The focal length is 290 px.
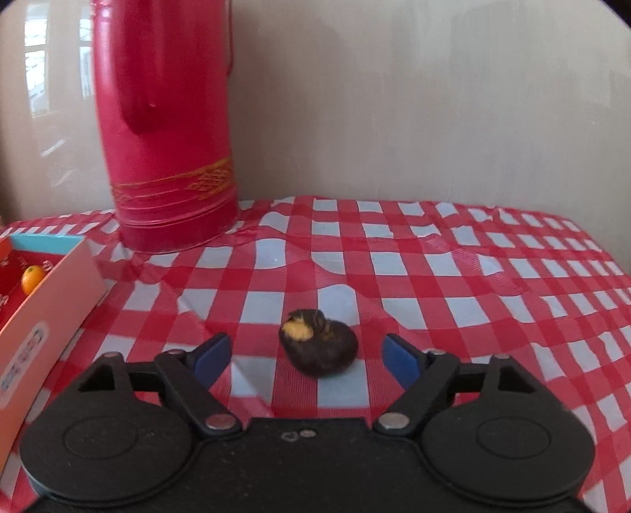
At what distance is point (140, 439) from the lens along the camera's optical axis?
4.5 cm

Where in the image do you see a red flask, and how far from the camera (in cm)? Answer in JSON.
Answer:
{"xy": [165, 130], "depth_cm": 21.4}

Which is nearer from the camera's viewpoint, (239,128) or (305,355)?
(305,355)

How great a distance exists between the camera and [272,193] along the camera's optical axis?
0.398 metres

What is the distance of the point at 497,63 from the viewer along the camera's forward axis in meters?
0.271

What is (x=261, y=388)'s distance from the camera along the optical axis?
0.163 m

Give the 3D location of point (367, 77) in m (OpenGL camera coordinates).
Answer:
(0.074, 0.240, -0.308)

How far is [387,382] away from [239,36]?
0.399 m

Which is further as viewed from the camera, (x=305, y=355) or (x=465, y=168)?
(x=465, y=168)

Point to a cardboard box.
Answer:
(43, 320)

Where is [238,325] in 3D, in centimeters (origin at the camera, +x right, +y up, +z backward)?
(-5.0, -4.1, -20.4)

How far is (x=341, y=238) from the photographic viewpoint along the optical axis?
0.297 meters

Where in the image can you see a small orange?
(32, 275)

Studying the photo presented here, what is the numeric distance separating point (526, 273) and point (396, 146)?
232mm

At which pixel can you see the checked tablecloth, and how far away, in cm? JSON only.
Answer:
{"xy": [453, 284], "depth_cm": 23.9}

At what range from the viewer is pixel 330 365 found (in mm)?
157

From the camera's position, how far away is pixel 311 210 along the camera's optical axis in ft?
1.136

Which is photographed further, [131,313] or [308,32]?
[308,32]

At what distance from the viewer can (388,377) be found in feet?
0.551

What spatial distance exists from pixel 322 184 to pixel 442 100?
0.684 ft

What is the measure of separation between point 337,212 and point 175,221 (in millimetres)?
186
